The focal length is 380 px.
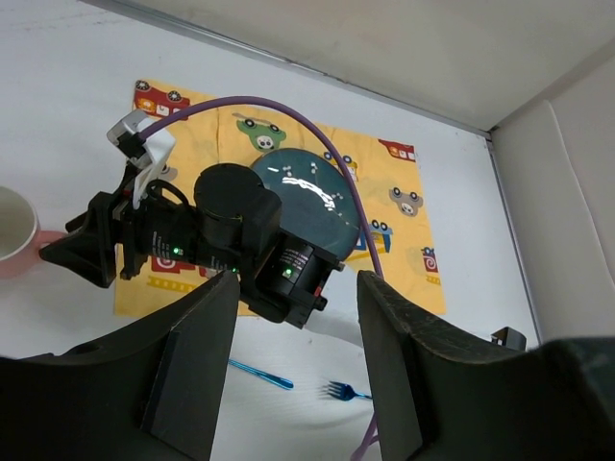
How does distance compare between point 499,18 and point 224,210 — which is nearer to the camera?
point 224,210

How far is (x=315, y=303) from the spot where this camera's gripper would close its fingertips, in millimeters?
200

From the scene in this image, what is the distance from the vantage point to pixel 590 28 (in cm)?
74.0

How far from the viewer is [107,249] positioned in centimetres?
33.7

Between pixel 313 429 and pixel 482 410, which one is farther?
pixel 313 429

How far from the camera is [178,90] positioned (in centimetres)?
59.8

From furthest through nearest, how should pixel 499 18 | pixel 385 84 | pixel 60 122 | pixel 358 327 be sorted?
pixel 385 84 > pixel 499 18 > pixel 60 122 > pixel 358 327

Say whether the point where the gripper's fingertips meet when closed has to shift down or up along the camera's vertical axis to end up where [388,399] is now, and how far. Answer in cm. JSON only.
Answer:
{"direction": "down", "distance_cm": 2.4}

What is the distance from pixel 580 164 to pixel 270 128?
2.285ft

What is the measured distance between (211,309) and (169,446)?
0.038m

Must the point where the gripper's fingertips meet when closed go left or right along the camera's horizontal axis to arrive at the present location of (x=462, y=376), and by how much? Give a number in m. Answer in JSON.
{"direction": "right", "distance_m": 0.026}

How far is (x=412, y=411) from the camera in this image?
71mm

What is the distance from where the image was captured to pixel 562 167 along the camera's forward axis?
2.829 feet

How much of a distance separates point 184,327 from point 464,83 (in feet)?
3.065

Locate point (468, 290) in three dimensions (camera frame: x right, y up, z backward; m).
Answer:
(0.321, -0.111, -0.761)

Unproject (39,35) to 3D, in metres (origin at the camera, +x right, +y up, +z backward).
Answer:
(-0.381, 0.283, -0.524)

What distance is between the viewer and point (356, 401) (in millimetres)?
563

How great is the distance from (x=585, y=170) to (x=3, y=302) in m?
1.051

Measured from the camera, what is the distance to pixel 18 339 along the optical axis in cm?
40.2

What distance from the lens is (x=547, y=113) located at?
2.979ft

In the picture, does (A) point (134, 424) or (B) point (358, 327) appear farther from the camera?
(B) point (358, 327)

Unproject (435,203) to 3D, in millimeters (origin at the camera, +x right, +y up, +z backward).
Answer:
(268, 70, -802)

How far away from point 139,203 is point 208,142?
287 millimetres

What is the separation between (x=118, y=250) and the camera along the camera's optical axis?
1.250 feet

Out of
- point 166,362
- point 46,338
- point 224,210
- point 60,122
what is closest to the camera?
point 166,362

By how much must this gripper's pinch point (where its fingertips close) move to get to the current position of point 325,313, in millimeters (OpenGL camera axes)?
(20, -56, -202)

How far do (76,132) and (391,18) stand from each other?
1.851 feet
